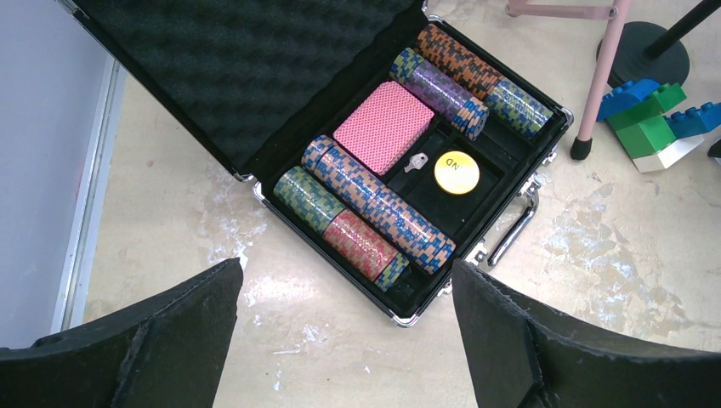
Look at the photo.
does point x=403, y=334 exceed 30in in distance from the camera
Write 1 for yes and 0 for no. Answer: 0
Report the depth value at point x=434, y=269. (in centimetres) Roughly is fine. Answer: 35cm
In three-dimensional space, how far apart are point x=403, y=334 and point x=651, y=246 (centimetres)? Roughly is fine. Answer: 30cm
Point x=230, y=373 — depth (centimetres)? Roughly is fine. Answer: 36cm
